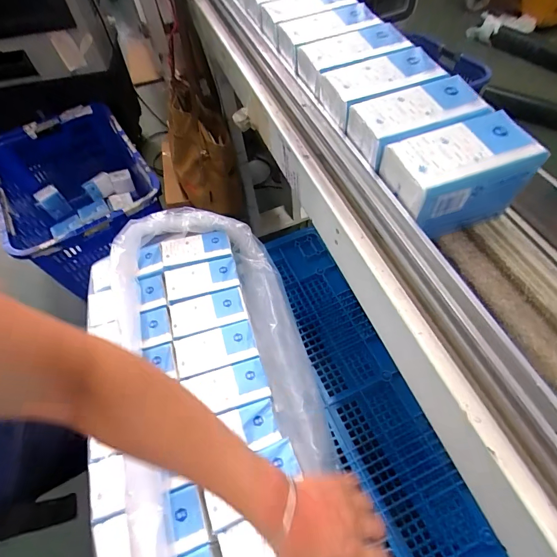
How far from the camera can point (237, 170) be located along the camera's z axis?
100.2 cm

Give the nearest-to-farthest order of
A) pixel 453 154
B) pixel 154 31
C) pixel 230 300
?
pixel 453 154 → pixel 230 300 → pixel 154 31

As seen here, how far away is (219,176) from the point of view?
103.0cm

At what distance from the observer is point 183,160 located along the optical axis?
3.432 ft

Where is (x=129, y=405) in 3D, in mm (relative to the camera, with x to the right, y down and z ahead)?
(-121, 103, 291)

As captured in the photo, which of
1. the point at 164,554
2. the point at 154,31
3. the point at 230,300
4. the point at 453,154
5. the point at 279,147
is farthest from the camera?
the point at 154,31

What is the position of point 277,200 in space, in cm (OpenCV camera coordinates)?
(-0.6, -35.3, 162.4)

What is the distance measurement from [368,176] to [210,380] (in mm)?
349

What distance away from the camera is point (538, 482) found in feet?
0.83

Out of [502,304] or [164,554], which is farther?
[164,554]

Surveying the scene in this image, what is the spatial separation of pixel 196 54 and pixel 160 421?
973mm

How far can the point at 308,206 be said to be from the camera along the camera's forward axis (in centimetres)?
51.3

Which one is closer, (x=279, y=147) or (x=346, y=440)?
(x=279, y=147)

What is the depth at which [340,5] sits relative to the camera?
0.49m

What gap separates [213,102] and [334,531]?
107.4 centimetres

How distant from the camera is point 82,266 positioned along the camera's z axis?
121.1 cm

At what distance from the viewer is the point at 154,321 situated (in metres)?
0.56

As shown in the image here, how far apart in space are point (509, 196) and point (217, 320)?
16.14 inches

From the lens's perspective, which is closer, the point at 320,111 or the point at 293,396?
the point at 320,111

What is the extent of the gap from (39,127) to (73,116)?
153mm

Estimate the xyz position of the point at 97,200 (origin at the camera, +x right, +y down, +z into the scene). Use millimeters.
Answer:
(-815, -352, 1611)

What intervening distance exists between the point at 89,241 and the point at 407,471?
3.489 ft

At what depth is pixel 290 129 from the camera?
0.50 metres
